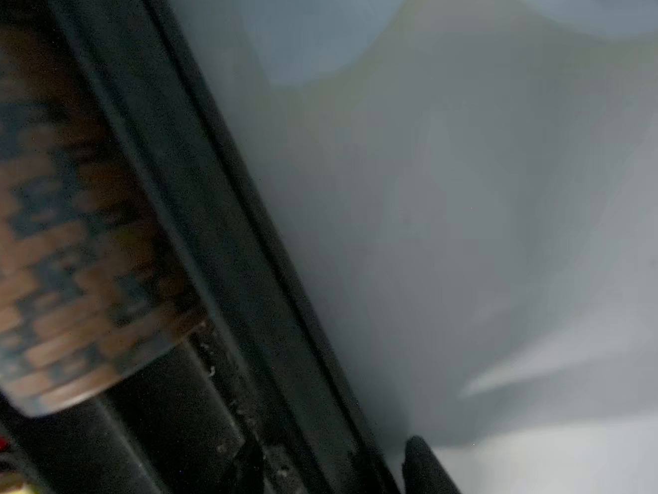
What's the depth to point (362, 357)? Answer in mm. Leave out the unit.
97
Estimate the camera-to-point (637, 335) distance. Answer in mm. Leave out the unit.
81
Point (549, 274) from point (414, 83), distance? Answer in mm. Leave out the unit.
52
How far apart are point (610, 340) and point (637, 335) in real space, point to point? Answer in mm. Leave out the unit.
5
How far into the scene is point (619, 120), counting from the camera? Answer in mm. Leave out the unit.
71
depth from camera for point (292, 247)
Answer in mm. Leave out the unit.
91
